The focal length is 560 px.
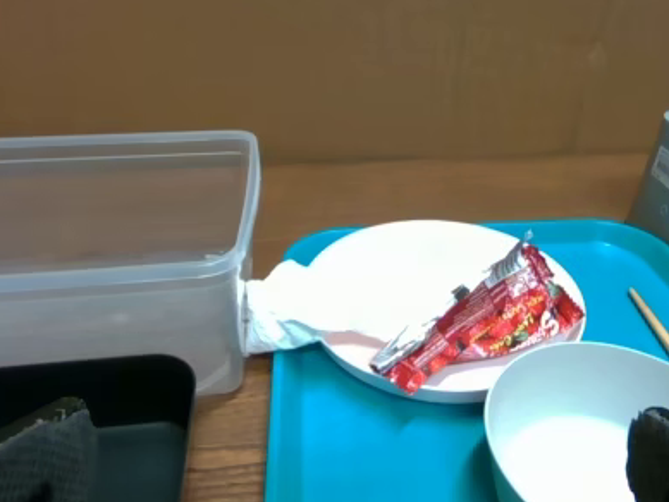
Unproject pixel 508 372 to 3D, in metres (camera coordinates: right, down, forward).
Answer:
(0.084, 0.058, 0.265)

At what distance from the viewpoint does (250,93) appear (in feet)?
1.92

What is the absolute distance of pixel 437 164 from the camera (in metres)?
0.62

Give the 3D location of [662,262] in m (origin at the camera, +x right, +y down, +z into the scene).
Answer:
(0.254, 0.009, 0.416)

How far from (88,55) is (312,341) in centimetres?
41.1

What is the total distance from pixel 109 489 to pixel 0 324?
0.309 feet

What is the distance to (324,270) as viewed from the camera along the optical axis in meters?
0.40

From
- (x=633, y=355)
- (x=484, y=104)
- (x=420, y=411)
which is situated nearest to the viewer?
(x=633, y=355)

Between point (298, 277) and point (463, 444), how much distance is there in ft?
0.45

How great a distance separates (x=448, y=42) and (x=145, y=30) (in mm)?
301

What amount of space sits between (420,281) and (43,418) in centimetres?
34.8

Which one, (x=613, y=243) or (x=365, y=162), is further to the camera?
(x=365, y=162)

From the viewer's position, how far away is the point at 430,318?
31.9 centimetres

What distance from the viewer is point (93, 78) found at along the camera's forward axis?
57.5 centimetres

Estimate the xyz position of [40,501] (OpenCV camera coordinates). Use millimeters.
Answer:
(-43, 36, 85)

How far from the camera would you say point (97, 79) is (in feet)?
1.89

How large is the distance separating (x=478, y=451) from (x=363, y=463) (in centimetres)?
6.0

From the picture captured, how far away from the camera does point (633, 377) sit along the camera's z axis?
277 millimetres

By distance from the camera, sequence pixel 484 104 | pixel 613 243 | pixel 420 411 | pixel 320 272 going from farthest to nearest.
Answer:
pixel 484 104
pixel 613 243
pixel 320 272
pixel 420 411

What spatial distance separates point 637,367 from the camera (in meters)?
0.28

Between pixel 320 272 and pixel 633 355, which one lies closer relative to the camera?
pixel 633 355

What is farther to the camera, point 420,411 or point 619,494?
point 420,411

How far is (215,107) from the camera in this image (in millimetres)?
592
